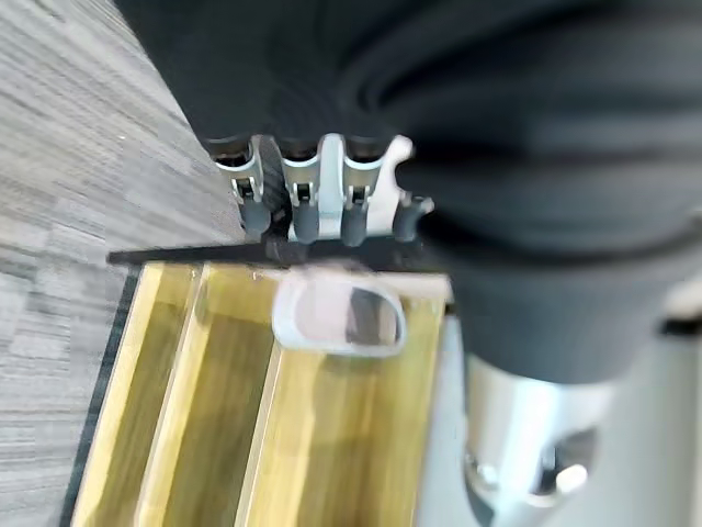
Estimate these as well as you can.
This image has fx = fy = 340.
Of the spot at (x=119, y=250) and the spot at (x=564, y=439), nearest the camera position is the spot at (x=564, y=439).
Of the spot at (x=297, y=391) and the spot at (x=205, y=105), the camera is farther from the spot at (x=297, y=391).
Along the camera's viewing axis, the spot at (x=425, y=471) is 47.5cm out.
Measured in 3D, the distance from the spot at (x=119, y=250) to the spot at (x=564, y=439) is 74.4cm.
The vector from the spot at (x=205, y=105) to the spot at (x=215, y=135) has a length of 1.3cm.
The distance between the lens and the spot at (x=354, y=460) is 50.2cm.
